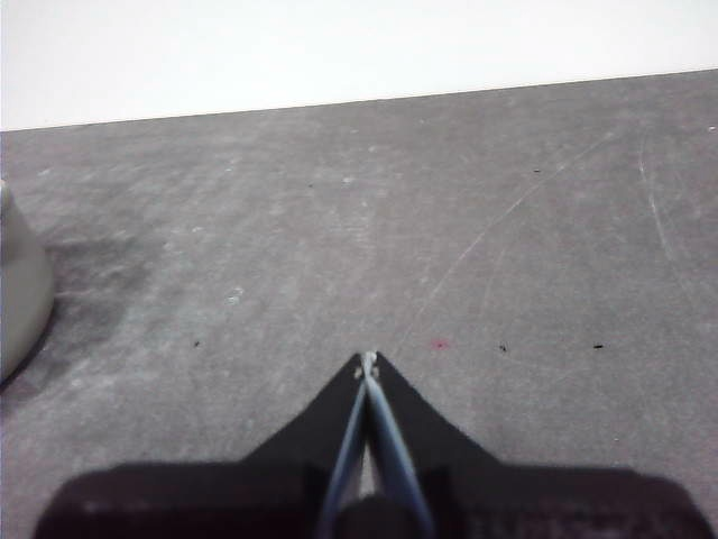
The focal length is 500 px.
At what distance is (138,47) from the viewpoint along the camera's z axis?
2.430 ft

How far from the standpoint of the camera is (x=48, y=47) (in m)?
0.752

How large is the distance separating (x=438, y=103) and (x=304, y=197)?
0.979ft

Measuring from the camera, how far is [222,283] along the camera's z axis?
0.388 m

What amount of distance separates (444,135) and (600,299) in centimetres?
32.8

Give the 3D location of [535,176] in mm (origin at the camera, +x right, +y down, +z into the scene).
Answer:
(157, -85, 474)

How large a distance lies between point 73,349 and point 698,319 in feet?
1.294

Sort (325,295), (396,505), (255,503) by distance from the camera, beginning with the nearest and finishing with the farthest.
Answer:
(255,503), (396,505), (325,295)

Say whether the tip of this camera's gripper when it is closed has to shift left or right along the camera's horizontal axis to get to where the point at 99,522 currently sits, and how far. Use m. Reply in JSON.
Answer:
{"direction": "left", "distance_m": 0.028}

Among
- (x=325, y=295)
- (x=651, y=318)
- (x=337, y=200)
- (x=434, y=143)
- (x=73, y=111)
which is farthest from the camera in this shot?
(x=73, y=111)

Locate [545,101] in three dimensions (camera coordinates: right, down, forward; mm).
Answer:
(227, -212, 649)

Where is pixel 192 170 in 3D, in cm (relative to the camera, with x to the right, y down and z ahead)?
(-20.5, -11.4, 59.2)

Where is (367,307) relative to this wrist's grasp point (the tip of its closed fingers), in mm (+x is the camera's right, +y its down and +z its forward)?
(0, 1, 209)

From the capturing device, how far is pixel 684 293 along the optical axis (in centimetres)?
31.7

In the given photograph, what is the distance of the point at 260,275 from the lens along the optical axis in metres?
0.391

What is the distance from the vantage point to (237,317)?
0.351 metres

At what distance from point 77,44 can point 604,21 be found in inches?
29.05

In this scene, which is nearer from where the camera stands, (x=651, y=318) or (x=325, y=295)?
(x=651, y=318)

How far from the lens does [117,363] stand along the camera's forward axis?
326 millimetres

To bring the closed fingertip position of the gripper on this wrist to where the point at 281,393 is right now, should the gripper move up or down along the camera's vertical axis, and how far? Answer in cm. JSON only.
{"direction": "down", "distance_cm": 4.6}

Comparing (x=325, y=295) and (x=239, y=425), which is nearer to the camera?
(x=239, y=425)

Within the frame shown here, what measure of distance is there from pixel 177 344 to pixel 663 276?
0.322 meters

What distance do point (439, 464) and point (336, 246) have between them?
34.1cm

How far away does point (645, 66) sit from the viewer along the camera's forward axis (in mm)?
682

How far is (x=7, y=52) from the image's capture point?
0.763 meters

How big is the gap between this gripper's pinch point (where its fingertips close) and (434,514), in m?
0.069

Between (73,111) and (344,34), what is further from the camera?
(73,111)
